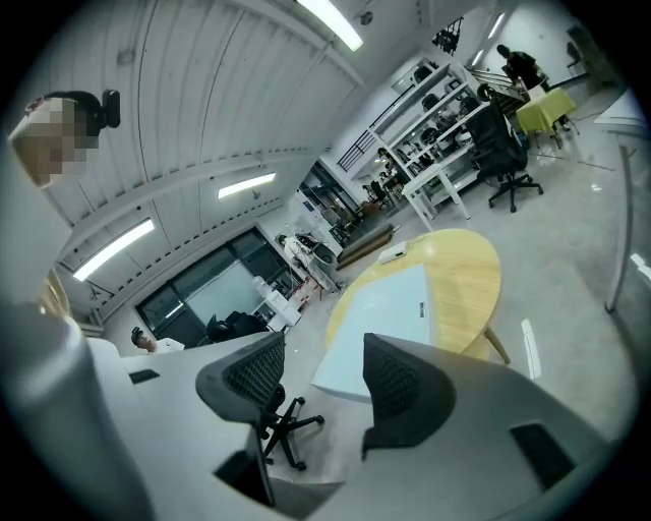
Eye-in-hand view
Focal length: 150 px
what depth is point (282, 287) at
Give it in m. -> 4.35
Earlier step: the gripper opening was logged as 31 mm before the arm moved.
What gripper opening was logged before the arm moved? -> The gripper opening was logged as 31 mm.
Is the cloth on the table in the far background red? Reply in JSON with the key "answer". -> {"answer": "no"}
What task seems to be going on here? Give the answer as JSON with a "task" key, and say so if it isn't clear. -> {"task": "unclear; the view shows an office or workshop with people, desks and chairs, but no object being handled"}
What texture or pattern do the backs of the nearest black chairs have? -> A mesh-like pattern
